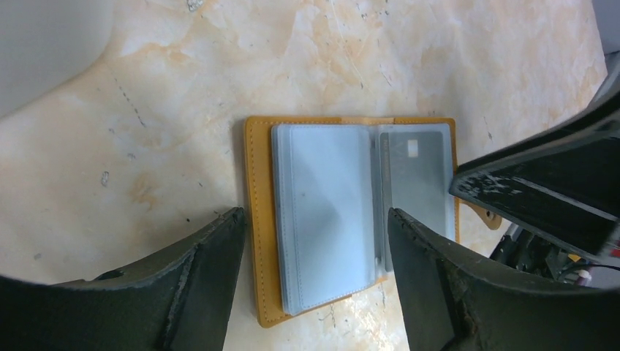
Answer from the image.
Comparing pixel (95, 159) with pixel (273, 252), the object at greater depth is pixel (273, 252).
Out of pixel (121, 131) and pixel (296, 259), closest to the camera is pixel (121, 131).
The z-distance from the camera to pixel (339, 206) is 173 millimeters.
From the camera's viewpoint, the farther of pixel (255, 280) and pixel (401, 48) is pixel (401, 48).
